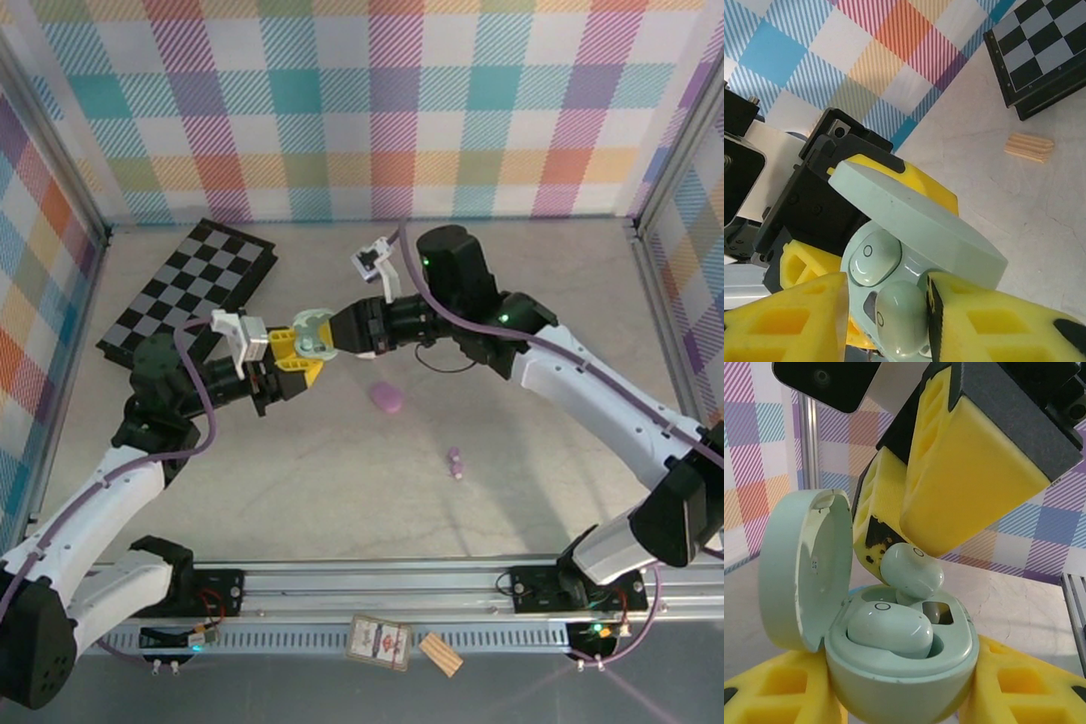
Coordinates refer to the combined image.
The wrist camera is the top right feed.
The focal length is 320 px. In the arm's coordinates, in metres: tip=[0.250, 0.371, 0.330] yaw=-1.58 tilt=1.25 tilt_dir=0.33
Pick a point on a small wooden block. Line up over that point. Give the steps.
Small wooden block: at (1030, 146)
Going straight down, the gripper lands at: (888, 289)
Offset right in the picture: about -0.026 m (as if seen from straight overhead; perspective puts the point's pixel right of the landing spot)
Offset up in the picture: about 0.252 m
Picture right, in the arm's axes = (cos(yaw), sin(yaw)) = (cos(-1.58), sin(-1.58)) = (-0.009, -1.000)
Picture up, in the arm's axes = (-sin(yaw), cos(yaw)) = (1.000, -0.009)
Move = offset right * picture right + offset up * picture up = -0.026 * (-0.009, -1.000) + 0.252 * (1.000, -0.009) = (0.252, 0.024) m
Target = tip + move = (0.250, 0.371) + (0.252, 0.024) = (0.502, 0.395) m
Distance to move = sqrt(0.252^2 + 0.024^2) = 0.253 m
Lined up before the move (within 0.02 m)? 0.253 >= 0.02, so no
